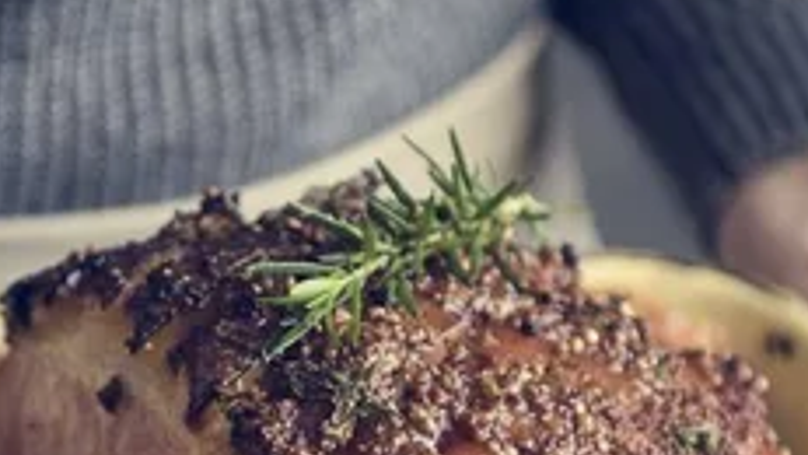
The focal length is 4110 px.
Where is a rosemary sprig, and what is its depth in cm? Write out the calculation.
Position in the image: (397, 246)
Edges: (271, 306), (515, 187)
Apparent size = √((515 - 271)² + (306 - 187)²) = 271 px
Physical size ≈ 6.7 cm
Distance from the camera = focal length × physical size / apparent size = 4110 × 6.7 / 271 = 101.6 cm
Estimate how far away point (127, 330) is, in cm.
101.6
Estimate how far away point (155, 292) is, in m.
1.014
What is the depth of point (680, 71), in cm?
126.7
